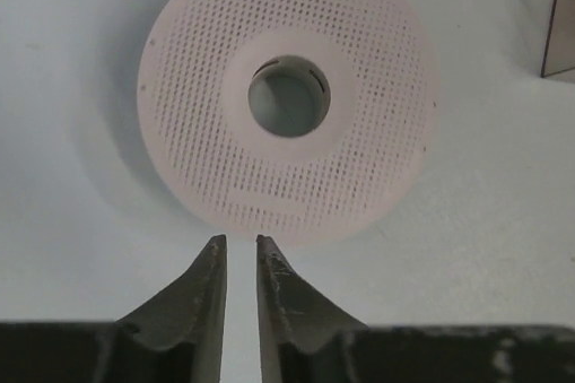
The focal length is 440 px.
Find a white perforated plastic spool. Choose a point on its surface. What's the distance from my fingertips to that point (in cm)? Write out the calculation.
Where the fingertips would meet: at (240, 243), depth ≈ 14.9 cm
White perforated plastic spool: at (266, 3), depth ≈ 28.8 cm
Forward = object depth - fingertip depth = 28.8 - 14.9 = 13.9 cm
Right of the fingertips ≈ 1.5 cm
Down from the fingertips ≈ -14.0 cm
Distance = √(forward² + right² + down²) = √(13.9² + 1.5² + (-14.0)²) = 19.8 cm
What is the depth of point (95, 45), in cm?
34.6
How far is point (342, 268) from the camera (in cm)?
36.2
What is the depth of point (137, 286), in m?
0.357
